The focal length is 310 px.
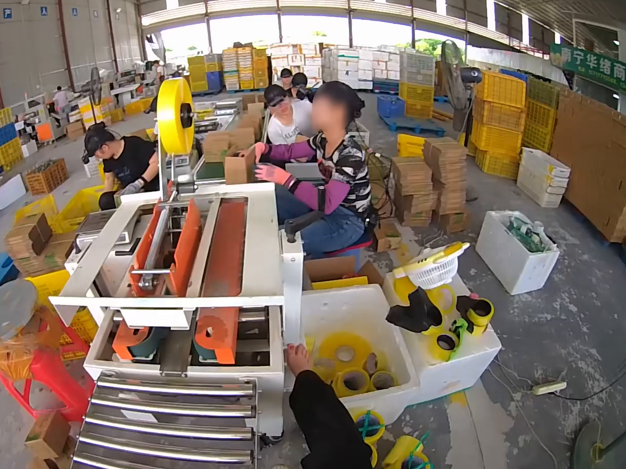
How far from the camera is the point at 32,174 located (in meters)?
3.146

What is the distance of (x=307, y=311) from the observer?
1.300 metres

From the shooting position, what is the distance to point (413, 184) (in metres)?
2.116

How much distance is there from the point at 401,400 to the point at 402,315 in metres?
0.312

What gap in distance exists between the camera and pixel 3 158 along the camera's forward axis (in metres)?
3.267

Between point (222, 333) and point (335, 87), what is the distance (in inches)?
50.48

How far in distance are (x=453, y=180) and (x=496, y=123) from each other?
7.419 feet

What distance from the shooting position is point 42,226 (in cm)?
142.0

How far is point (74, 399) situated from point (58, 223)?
1.529m

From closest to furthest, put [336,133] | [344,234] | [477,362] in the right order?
[477,362] < [336,133] < [344,234]

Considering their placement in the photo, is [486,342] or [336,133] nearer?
[486,342]

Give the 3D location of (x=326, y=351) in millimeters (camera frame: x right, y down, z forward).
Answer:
(68, 495, 1265)

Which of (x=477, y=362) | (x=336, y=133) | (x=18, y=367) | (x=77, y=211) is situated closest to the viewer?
(x=18, y=367)

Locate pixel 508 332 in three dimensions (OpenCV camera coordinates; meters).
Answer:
(1.208, 0.549, 1.541)

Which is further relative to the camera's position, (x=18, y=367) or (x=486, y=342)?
(x=486, y=342)

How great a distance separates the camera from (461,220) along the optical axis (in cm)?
243.9

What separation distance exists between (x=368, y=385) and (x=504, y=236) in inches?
58.44

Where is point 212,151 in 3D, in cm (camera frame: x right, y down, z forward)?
(-76.5, -66.0, 227.7)

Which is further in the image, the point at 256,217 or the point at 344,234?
the point at 344,234

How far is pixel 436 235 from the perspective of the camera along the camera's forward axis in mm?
2389

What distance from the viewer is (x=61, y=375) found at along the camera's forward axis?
0.764 m

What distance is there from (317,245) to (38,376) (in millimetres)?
1369

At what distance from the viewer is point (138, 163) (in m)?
2.095
